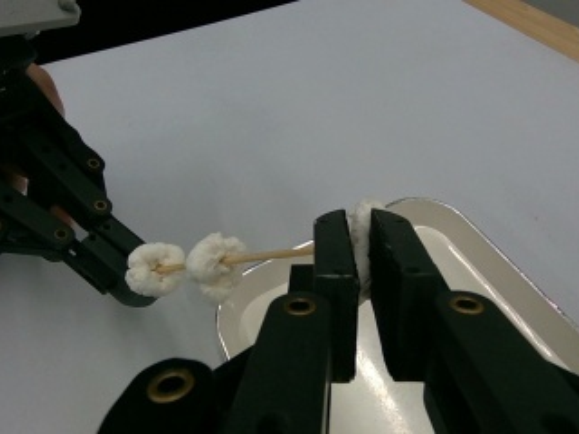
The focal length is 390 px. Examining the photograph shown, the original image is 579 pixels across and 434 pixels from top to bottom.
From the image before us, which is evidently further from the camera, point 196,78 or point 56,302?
point 196,78

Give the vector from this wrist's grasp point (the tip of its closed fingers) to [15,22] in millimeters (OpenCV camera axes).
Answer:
(-111, -72, 30)

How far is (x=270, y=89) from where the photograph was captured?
35.6cm

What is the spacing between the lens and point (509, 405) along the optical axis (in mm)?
45

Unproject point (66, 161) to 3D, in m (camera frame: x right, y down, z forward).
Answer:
(-0.101, -0.025, 0.186)

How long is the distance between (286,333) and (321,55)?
37.1 cm

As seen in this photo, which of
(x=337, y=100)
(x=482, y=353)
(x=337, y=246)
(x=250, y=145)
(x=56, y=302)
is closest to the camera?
(x=482, y=353)

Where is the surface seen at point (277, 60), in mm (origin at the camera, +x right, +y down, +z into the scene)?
(-11, -153, 386)

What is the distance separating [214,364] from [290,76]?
0.265 metres

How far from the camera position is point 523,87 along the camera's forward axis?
0.322 meters

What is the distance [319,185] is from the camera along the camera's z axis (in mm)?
274

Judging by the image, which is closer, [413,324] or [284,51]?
[413,324]

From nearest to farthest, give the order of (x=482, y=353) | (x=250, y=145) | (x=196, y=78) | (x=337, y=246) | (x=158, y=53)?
(x=482, y=353) → (x=337, y=246) → (x=250, y=145) → (x=196, y=78) → (x=158, y=53)

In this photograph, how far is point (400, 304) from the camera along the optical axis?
0.241ft

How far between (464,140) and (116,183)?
10.25 inches

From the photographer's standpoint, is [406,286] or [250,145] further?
[250,145]

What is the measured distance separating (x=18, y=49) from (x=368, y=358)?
195 millimetres

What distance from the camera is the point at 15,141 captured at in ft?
0.599

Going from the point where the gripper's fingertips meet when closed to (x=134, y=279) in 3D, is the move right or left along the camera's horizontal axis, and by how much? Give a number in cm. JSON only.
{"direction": "left", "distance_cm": 8.2}

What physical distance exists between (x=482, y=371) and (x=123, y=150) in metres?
0.319

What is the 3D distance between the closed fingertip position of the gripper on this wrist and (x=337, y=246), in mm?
27

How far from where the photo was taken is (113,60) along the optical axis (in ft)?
1.356

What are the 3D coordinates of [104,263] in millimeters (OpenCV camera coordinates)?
(-79, 20, 175)

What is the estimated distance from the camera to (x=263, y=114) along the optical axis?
0.332 meters

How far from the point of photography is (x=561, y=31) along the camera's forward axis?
410 mm

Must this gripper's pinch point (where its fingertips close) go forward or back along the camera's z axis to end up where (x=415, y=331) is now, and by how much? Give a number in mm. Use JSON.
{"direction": "back", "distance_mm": 37}

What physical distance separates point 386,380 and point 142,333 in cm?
13.1
